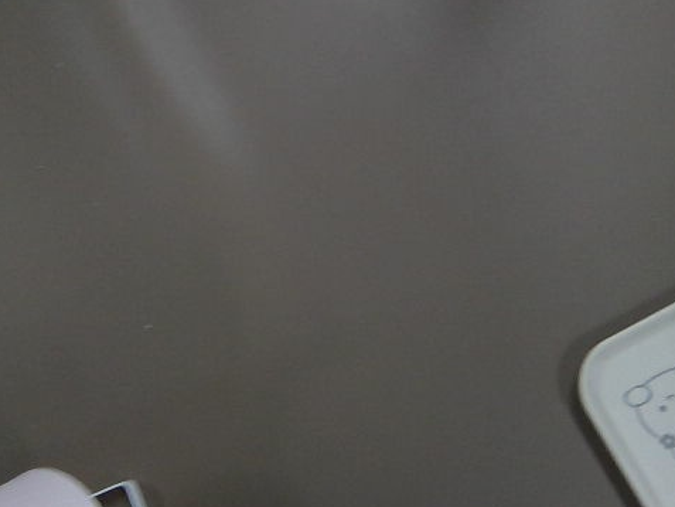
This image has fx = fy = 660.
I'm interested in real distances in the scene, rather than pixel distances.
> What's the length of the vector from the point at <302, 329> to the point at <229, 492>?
Approx. 111 mm
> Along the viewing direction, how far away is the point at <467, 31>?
Approx. 473 mm
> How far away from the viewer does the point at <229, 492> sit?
Approx. 406 mm
